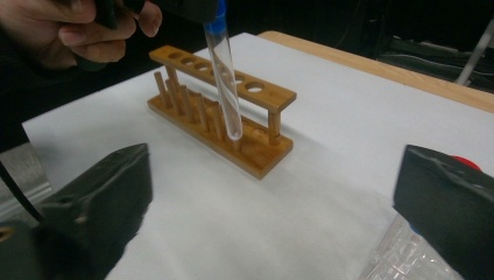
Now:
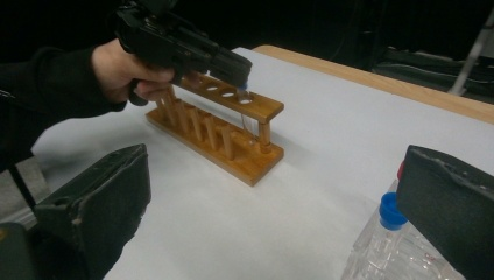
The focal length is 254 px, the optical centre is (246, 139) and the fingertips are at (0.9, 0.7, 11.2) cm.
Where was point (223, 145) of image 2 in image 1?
[229, 135]
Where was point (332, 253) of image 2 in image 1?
[345, 252]
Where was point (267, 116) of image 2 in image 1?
[279, 105]
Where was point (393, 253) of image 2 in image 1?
[419, 258]
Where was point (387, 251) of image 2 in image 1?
[413, 256]
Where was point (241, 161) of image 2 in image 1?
[249, 153]
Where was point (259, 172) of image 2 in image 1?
[267, 164]
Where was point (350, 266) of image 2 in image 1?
[369, 269]
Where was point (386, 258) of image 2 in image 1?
[411, 262]
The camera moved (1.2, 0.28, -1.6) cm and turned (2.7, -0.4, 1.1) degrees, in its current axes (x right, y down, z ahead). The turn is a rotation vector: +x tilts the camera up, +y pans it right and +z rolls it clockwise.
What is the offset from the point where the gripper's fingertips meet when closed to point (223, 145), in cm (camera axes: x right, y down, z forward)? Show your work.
In image 1: (229, 135)
Lens distortion: small
With the camera's turn undone = (229, 135) rotated by (-2.7, 0.4, -1.1) degrees = (231, 147)
Parallax in x = 231 − 223 = 8 px, too small to triangulate
Estimated depth ≈ 35.4 cm
Right of the camera = (x − centre x) × depth / focal length = (223 − 246) × 35.4 / 254 = -3.2 cm
Down from the camera = (y − centre y) × depth / focal length = (145 − 139) × 35.4 / 254 = 0.8 cm
Offset = (right, down, depth) − fingertips = (-3.2, 0.8, 35.4) − (0.9, 0.7, 11.2) = (-4.1, 0.1, 24.2) cm
Between the fingers? no
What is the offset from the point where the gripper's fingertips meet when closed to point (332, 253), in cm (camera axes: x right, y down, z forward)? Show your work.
In image 1: (345, 252)
Lens distortion: small
With the camera's turn undone = (345, 252) rotated by (-2.7, 0.4, -1.1) degrees = (352, 265)
Parallax in x = 352 − 332 = 20 px
Pixels from centre = 352 − 246 = 106 px
Depth = (focal length × move right − pixels from centre × move ahead) / parallax = (254 × 1.2 − 106 × (-1.6)) / 20 = (304.8 − (-169.6)) / 20 = 474.4 / 20 = 23.7 cm
Right of the camera = (x − centre x) × depth / focal length = (332 − 246) × 23.7 / 254 = 8.0 cm
Down from the camera = (y − centre y) × depth / focal length = (253 − 139) × 23.7 / 254 = 10.6 cm
Offset = (right, down, depth) − fingertips = (8.0, 10.6, 23.7) − (0.9, 0.7, 11.2) = (7.1, 9.9, 12.5) cm
Between the fingers? no
